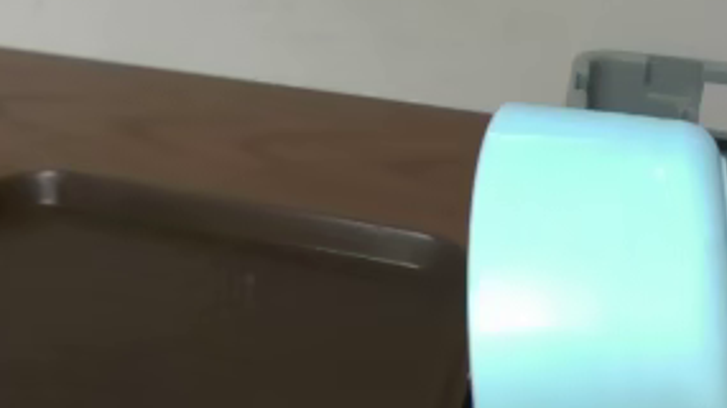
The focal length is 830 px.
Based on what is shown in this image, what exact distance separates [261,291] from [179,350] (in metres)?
0.06

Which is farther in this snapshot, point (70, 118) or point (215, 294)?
point (70, 118)

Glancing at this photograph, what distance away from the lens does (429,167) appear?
0.54 meters

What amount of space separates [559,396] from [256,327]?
0.884 feet

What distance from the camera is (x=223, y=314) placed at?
0.40m

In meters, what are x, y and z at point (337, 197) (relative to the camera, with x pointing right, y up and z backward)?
(-0.015, 0.004, -0.502)

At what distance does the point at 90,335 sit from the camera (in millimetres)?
383

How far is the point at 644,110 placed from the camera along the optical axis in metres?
0.45

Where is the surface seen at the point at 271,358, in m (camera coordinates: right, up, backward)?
(-0.040, -0.069, -0.372)

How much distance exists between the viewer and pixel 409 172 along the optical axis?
0.53 metres

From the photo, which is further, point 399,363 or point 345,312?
point 345,312

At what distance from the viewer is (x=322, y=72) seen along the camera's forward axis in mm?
638

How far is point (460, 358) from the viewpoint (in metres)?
0.37

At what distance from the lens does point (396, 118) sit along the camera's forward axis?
1.972ft

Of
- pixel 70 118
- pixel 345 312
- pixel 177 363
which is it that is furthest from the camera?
pixel 70 118

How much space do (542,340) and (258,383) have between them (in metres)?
0.24

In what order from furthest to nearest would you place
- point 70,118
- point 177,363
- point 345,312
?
point 70,118 → point 345,312 → point 177,363

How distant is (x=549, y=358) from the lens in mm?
135

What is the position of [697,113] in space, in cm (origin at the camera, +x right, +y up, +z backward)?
(18.4, 5.0, -44.4)

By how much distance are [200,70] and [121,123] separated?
4.10 inches

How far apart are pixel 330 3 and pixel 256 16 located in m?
0.06

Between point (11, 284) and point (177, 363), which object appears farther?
point (11, 284)

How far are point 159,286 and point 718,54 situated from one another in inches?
15.35
